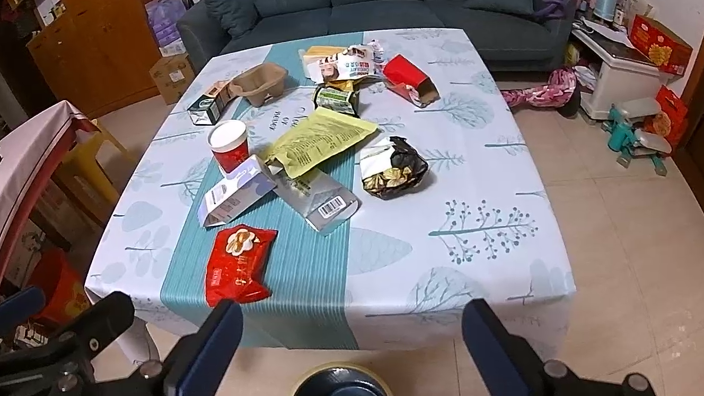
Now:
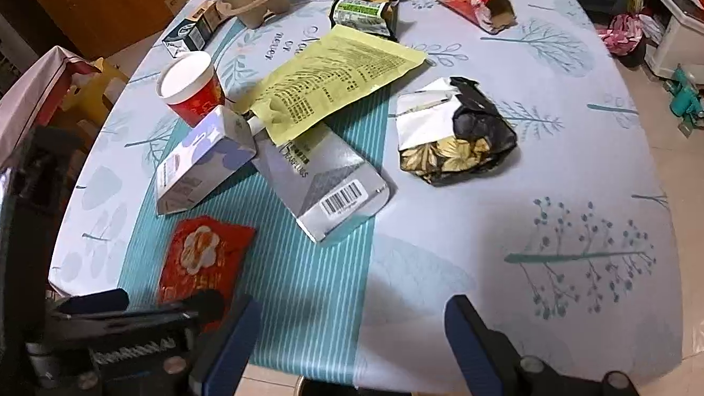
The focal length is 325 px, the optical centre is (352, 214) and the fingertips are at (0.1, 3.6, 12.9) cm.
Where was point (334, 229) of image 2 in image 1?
[328, 223]
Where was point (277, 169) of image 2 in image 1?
[291, 192]
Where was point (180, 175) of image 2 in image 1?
[227, 197]
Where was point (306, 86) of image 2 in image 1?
[306, 145]
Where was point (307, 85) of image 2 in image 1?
[307, 144]
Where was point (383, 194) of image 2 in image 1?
[354, 204]
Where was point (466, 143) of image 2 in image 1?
[398, 170]
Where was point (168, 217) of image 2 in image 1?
[210, 229]
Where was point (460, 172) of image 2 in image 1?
[397, 187]
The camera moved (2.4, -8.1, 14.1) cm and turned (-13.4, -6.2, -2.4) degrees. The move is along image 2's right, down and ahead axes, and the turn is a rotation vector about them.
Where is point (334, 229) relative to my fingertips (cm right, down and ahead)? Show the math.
Same point in image 1: (328, 223)
Lens distortion: small
Without the rotation = (328, 223) rotated by (13.4, 6.2, 2.4) degrees = (364, 146)
Shift in y = 146 - 229 = -83 px
Pixels from centre = 146 - 214 = -68 px
Depth = (focal length * move down - pixels from centre * move ahead) / shift = (325 * (-8.1) - (-68) * 14.1) / (-83) = (-2632.5 - (-958.8)) / (-83) = -1673.7 / (-83) = 20.2 cm
Right of the camera = (x - centre x) * depth / focal length = (334 - 352) * 20.2 / 325 = -1.1 cm
Down from the camera = (y - centre y) * depth / focal length = (229 - 214) * 20.2 / 325 = 0.9 cm
Offset = (right, down, depth) - fingertips = (-1.1, 0.9, 20.2) - (0.1, 3.6, 12.9) = (-1.2, -2.7, 7.3) cm
Would the fingertips close on that exact spot? no
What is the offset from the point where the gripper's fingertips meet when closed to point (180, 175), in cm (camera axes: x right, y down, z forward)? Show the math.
Same point in image 1: (227, 197)
Lens distortion: too large to triangulate
Depth ≈ 21.3 cm
Right of the camera ≈ -12.6 cm
Down from the camera ≈ -2.8 cm
Offset = (right, down, depth) - fingertips = (-12.6, -2.8, 21.3) - (0.1, 3.6, 12.9) = (-12.7, -6.4, 8.4) cm
Would the fingertips close on that exact spot? no
